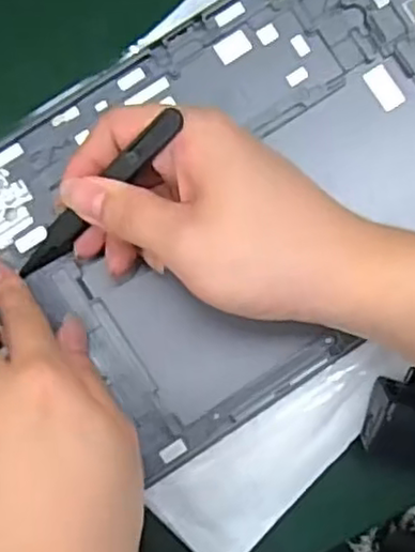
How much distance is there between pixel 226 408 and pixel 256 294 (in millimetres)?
83

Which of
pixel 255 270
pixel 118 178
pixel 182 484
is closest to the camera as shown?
pixel 255 270

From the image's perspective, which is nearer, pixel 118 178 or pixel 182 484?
pixel 118 178

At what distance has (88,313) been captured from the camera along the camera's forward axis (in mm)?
328

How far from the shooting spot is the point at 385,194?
340 mm

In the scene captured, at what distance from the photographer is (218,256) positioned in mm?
259

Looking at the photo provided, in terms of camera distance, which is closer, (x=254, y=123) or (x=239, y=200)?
(x=239, y=200)

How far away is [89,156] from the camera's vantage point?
290mm

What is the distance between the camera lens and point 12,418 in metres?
0.259

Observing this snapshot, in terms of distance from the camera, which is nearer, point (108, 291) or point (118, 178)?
point (118, 178)

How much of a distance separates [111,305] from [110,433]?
0.244 ft

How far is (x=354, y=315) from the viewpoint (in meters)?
0.261

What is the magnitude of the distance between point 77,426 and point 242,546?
0.105 meters

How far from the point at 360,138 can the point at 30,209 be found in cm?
15.7

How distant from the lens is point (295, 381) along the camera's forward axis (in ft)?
1.055

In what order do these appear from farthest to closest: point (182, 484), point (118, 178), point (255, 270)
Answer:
point (182, 484)
point (118, 178)
point (255, 270)

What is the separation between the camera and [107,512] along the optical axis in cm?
25.6

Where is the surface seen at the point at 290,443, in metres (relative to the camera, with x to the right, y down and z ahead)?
(0.038, 0.077, 0.328)

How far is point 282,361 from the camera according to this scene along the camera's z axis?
32.5 cm

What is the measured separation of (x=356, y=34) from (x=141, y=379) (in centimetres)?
19.0

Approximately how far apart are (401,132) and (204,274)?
139 mm

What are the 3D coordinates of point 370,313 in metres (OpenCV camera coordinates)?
(0.059, 0.014, 0.261)

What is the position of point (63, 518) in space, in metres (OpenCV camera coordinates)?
(-0.050, 0.085, 0.249)
